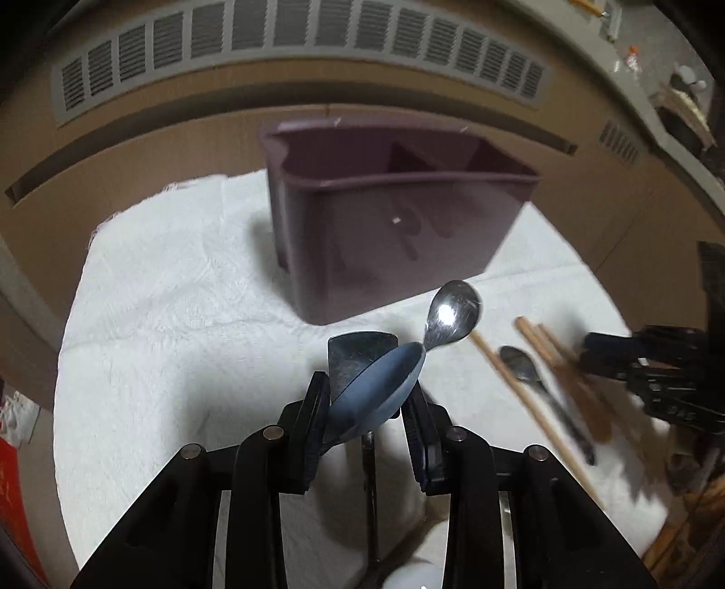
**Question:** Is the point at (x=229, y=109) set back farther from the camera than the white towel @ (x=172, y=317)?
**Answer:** yes

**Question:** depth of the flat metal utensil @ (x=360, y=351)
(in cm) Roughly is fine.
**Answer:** 12 centimetres

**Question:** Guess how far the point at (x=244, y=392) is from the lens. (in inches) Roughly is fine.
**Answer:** 6 inches

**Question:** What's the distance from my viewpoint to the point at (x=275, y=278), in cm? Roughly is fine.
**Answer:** 20 centimetres

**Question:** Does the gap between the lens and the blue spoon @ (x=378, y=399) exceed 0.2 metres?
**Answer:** no

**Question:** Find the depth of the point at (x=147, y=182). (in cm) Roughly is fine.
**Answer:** 21 centimetres

